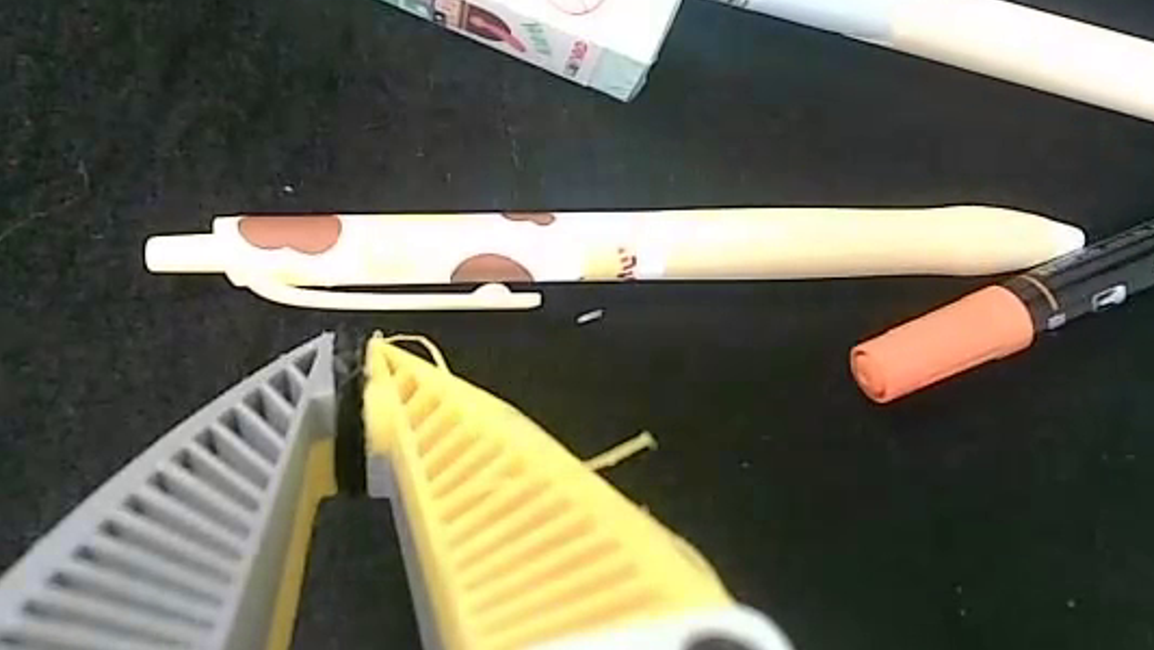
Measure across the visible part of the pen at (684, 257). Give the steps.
Actual span ≈ 15.1 cm
Edges: (146, 265), (1079, 252)
Span in pixels = √((1079 − 146)² + (265 − 252)²) = 933 px
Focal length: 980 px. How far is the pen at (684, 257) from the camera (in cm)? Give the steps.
Distance = focal length × actual span ÷ span in pixels = 980 × 15.1 ÷ 933 = 15.9 cm
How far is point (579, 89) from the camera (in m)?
0.17
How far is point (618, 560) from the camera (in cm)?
9.0
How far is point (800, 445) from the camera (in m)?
0.15
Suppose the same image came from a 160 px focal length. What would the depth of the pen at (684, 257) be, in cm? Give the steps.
Distance = focal length × actual span ÷ span in pixels = 160 × 15.1 ÷ 933 = 2.6 cm
